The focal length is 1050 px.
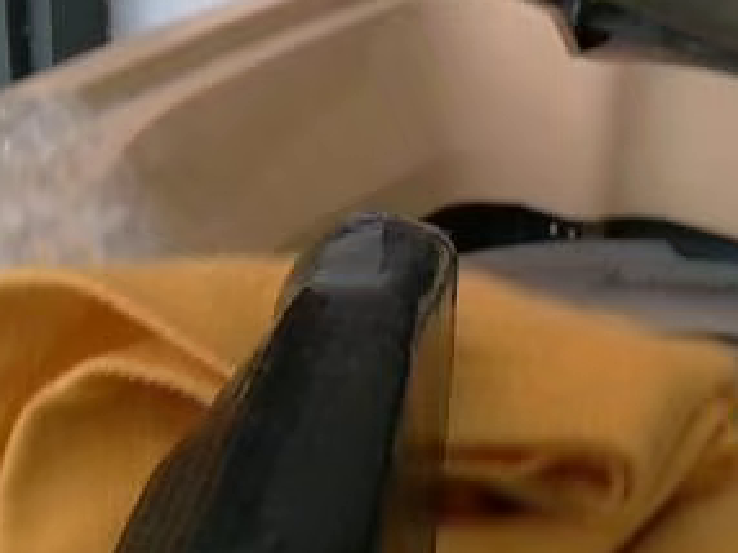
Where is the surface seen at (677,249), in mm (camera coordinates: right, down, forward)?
(135, -12, 441)

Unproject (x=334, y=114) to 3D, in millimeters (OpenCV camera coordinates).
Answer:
(-11, -56, 357)

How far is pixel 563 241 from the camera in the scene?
45.8 centimetres

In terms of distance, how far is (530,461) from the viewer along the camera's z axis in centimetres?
9.3

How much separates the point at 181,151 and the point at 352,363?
8.87 inches

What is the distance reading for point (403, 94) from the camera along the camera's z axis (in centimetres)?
38.9

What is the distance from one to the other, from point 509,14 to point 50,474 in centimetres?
34.3

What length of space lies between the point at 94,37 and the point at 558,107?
0.477 metres

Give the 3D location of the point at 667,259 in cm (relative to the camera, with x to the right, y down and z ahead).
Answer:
(13.1, -0.7, 44.3)

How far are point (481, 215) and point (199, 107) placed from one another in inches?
7.51

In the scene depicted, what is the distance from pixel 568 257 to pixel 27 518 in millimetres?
384

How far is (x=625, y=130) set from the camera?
0.409 meters

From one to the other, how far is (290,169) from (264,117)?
0.90 inches

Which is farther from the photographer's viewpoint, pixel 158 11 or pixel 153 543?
pixel 158 11

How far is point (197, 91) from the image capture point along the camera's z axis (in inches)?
11.40

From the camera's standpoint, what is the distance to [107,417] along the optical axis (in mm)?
93

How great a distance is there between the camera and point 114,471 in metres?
0.091

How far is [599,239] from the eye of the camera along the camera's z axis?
17.78 inches

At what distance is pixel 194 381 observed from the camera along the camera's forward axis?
0.091 metres
